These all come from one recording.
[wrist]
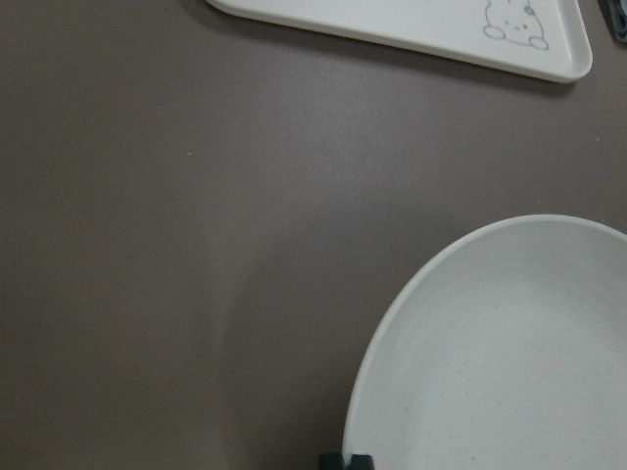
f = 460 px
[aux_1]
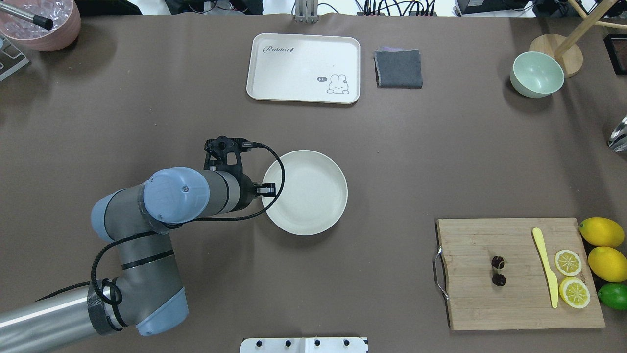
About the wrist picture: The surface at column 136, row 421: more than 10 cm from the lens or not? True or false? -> true
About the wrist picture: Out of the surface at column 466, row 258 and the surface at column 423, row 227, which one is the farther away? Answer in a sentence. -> The farther one is the surface at column 423, row 227.
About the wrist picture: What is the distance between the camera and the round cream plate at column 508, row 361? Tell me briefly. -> Somewhere near 20.7 cm.
